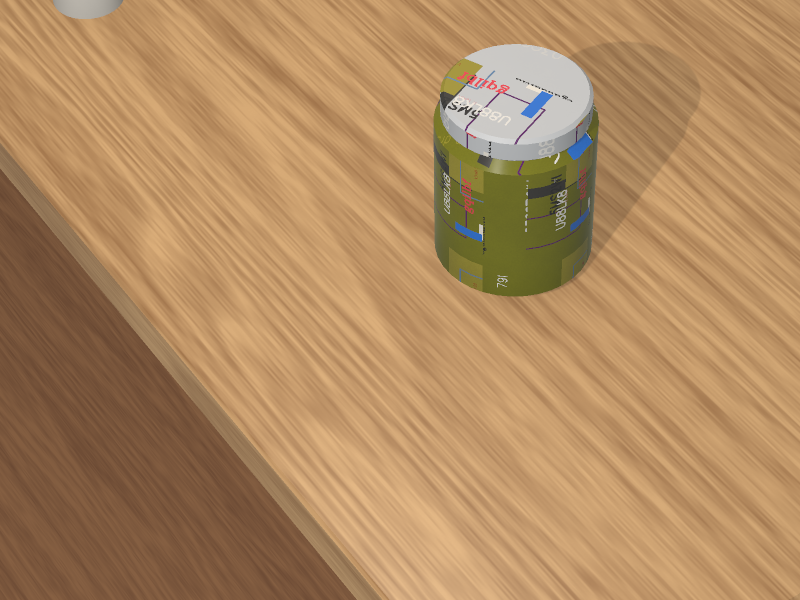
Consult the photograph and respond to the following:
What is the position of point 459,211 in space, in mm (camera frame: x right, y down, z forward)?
(31, -47, 1241)

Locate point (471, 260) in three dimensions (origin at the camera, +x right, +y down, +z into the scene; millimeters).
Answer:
(38, -21, 1260)

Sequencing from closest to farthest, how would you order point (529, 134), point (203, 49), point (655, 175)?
point (529, 134) < point (655, 175) < point (203, 49)

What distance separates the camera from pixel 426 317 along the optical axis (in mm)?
1268

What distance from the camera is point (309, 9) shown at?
4.777ft

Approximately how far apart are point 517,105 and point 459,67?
0.043 meters

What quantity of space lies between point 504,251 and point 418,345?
6.8cm

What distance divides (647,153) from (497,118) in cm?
17.7

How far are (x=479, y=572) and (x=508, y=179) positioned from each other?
0.205m

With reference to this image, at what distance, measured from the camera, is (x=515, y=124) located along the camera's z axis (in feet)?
3.950

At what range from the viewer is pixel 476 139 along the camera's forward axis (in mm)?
1202

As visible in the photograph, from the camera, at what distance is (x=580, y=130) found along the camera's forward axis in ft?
3.973

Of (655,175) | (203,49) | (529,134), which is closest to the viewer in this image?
(529,134)

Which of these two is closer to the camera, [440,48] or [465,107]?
[465,107]

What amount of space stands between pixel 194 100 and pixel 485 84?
0.239 m

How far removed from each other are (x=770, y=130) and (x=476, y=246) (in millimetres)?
223

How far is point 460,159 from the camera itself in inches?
47.84

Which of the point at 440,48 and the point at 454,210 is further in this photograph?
the point at 440,48

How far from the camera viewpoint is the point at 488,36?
4.707 feet

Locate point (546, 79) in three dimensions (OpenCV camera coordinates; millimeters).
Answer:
(77, -115, 1229)

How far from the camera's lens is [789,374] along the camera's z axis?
4.051 ft

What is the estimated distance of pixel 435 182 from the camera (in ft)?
4.129
